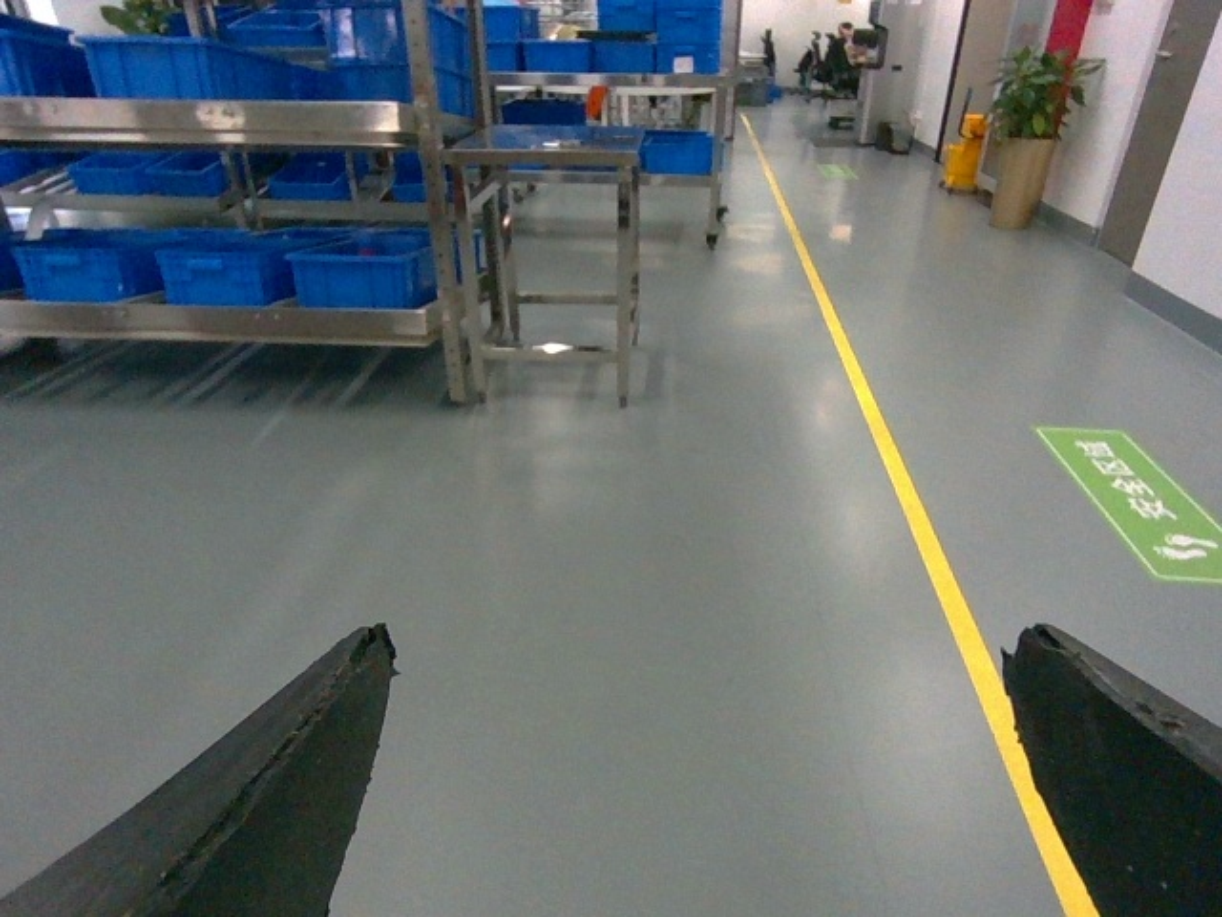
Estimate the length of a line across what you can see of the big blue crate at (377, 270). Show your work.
Actual size: about 40.3 cm
Edge pixels: (293, 270), (434, 270)
Apparent size = 434 - 293 = 141 px
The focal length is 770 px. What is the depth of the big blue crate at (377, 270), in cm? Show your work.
Depth = focal length * actual size / apparent size = 770 * 40.3 / 141 = 220.1 cm
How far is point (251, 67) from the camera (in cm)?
217.6
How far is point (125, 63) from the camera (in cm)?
200.4
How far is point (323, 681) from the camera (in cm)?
8.4
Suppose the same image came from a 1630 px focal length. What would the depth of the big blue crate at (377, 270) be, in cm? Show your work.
Depth = focal length * actual size / apparent size = 1630 * 40.3 / 141 = 465.9 cm
